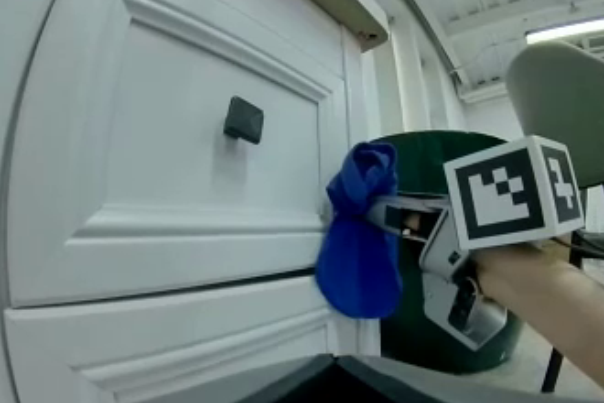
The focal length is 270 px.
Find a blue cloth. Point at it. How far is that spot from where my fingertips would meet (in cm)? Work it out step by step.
Where the fingertips would meet: at (357, 350), depth ≈ 11.0 cm
Blue cloth: at (359, 279), depth ≈ 27.9 cm
Ahead = object depth - fingertip depth = 27.9 - 11.0 = 16.9 cm
Right of the fingertips ≈ 1.4 cm
Down from the fingertips ≈ 0.4 cm
Total distance = √(ahead² + right² + down²) = √(16.9² + 1.4² + 0.4²) = 17.0 cm
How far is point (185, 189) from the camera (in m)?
0.171
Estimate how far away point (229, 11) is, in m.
0.193
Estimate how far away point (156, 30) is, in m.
0.149
